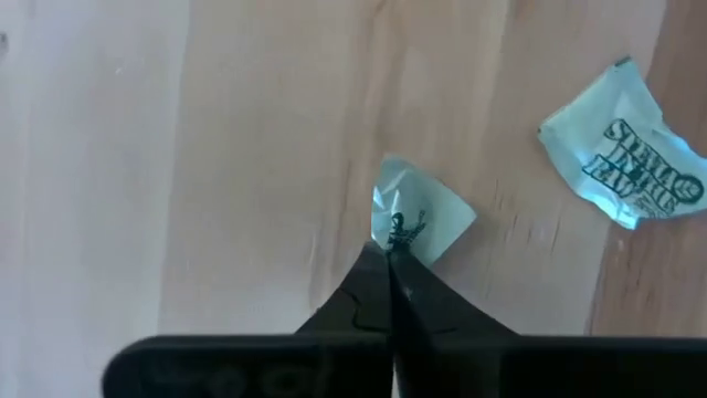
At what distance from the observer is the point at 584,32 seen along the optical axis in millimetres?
97

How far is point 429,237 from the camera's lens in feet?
0.329

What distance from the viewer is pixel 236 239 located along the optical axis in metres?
0.106

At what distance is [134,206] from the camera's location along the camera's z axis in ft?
0.346

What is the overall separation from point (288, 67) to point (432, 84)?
0.040 metres

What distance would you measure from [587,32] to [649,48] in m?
0.018

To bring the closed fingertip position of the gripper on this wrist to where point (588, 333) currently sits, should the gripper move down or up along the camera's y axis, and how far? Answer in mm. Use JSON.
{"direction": "down", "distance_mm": 21}

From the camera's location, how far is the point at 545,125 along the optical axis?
0.325ft

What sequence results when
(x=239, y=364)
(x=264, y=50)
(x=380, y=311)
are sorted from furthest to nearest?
(x=264, y=50) → (x=380, y=311) → (x=239, y=364)

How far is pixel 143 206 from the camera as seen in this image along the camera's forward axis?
105mm

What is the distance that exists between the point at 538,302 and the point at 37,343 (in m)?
0.157

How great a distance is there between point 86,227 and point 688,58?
0.178m

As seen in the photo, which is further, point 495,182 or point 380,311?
point 495,182

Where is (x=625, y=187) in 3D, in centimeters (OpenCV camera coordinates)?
(7.4, -0.4, 9.8)

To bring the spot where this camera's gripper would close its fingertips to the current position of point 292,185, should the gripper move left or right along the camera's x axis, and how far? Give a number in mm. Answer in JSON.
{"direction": "left", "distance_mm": 29}

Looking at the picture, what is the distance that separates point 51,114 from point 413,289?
112mm

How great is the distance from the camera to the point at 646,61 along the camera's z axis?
0.319 ft

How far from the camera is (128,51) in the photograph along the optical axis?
0.326 ft

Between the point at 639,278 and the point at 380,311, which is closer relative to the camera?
the point at 380,311

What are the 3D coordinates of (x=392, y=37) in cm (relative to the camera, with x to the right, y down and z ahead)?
(1.0, -4.5, 9.8)

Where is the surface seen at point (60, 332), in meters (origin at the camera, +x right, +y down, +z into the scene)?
(-0.093, 0.041, 0.111)

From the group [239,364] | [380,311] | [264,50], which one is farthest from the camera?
[264,50]

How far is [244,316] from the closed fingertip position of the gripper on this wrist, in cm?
4.7

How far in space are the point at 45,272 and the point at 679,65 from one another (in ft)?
0.635

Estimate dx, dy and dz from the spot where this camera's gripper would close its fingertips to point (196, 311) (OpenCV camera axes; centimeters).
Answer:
(-5.9, 1.4, 0.0)

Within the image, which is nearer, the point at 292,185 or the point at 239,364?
the point at 239,364

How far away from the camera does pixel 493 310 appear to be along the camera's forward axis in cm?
10.8
